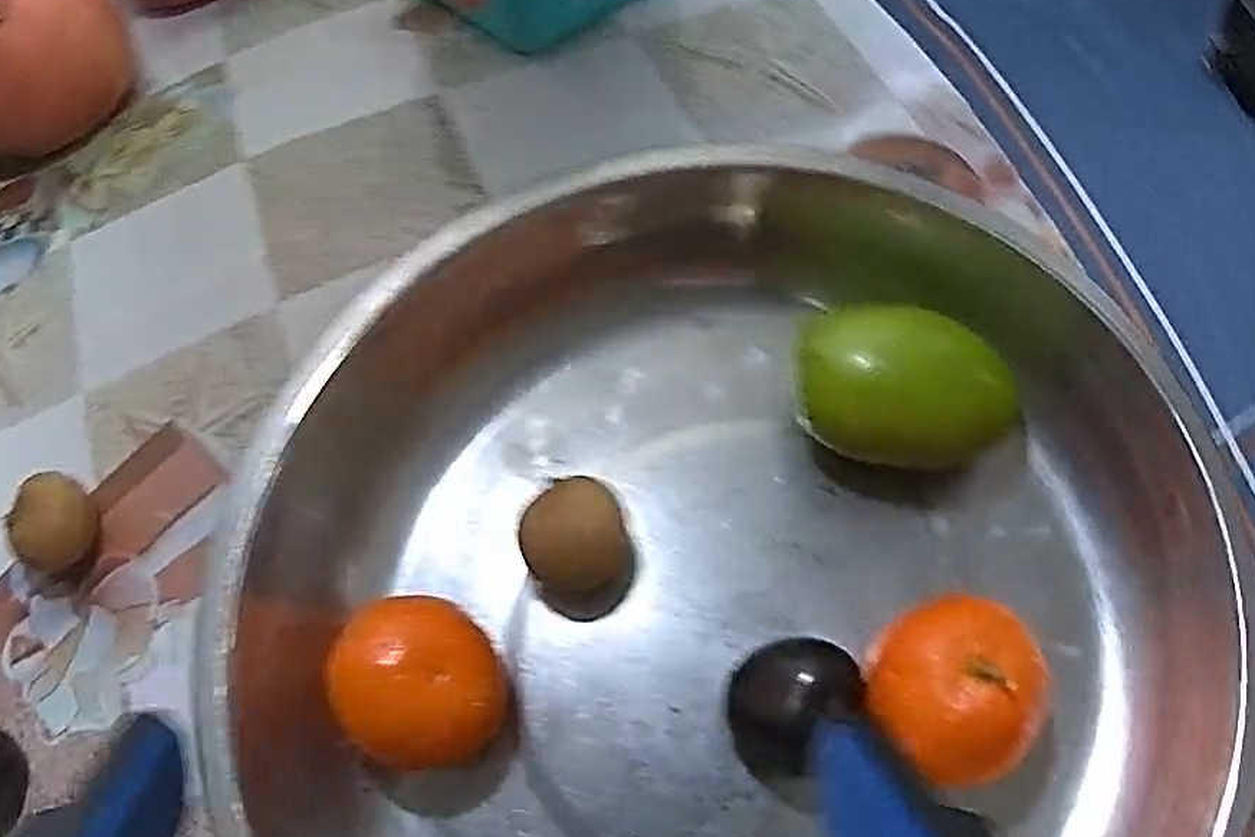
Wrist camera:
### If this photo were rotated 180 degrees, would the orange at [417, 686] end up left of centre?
No

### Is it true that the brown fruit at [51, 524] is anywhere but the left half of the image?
No

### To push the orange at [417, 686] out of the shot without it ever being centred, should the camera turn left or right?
Right

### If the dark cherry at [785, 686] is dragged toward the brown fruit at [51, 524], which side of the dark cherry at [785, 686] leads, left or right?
Left

